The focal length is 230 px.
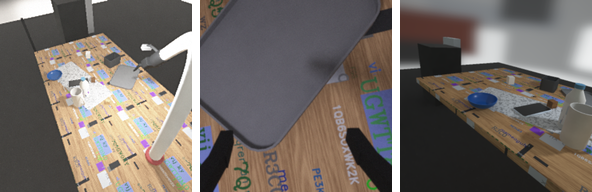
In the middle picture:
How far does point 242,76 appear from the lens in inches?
12.22

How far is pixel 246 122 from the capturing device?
0.983 ft

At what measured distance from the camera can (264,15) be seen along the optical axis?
321 millimetres

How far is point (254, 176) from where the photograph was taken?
11.45 inches

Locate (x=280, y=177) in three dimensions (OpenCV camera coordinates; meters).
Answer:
(-0.020, 0.105, 0.288)

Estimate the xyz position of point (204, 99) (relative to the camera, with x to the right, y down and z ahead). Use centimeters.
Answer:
(-13.0, 0.6, 31.0)

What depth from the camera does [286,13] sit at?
0.319 metres

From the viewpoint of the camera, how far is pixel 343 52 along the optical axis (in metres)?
0.303

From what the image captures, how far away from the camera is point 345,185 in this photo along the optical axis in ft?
0.920

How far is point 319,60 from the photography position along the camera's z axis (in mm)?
304

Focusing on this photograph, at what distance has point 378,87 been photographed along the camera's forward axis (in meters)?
0.295

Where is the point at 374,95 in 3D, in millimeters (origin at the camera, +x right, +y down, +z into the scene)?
(98, 0, 294)

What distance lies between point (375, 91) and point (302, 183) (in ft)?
0.482
